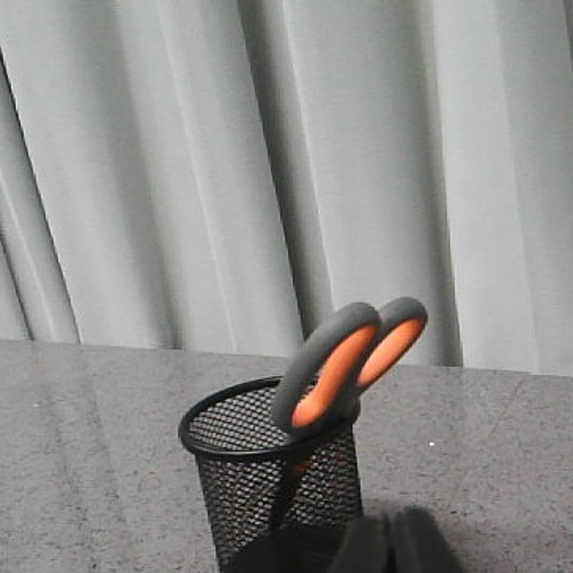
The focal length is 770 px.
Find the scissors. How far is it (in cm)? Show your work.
Pixel: (358, 345)
Opposite edges: (283, 431), (396, 299)
Span in the image = √((396 - 283)² + (431 - 299)²) = 174 px
Physical span ≈ 7.4 cm
Distance from the camera = focal length × physical span / span in the image = 770 × 7.4 / 174 = 32.7 cm
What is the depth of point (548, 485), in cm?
47.4
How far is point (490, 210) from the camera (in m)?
0.62
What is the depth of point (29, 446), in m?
0.60
